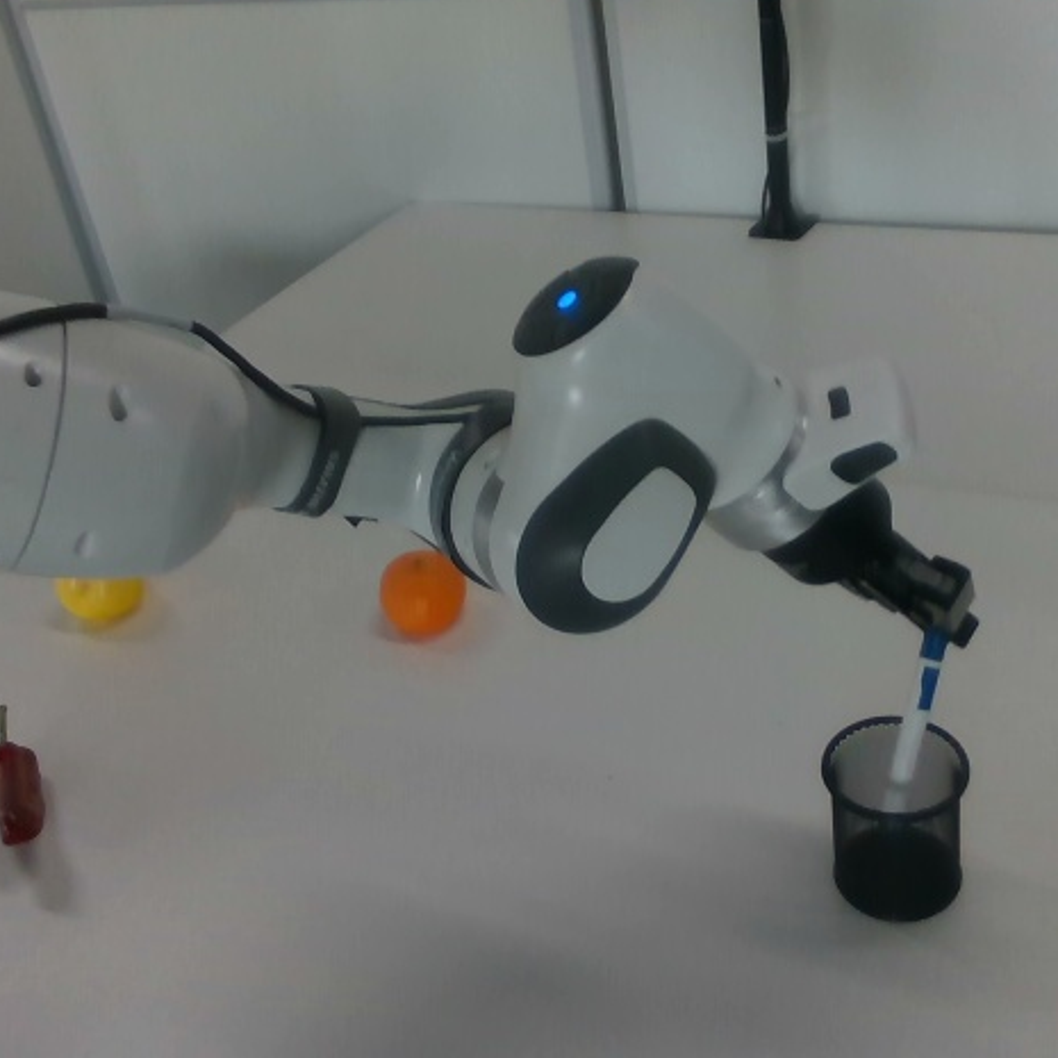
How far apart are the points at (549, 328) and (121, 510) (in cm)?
21.5
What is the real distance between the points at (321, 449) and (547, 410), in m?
0.12
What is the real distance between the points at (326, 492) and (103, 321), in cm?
17.8
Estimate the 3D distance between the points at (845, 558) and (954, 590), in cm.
6.4
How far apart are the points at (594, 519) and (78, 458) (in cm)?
23.1
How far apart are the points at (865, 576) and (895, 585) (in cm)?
1.7
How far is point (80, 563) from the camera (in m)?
0.53
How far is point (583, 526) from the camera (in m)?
0.64
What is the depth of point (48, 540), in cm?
51.8
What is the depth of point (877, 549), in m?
0.75
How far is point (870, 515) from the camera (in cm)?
74.8
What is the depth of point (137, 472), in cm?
52.3
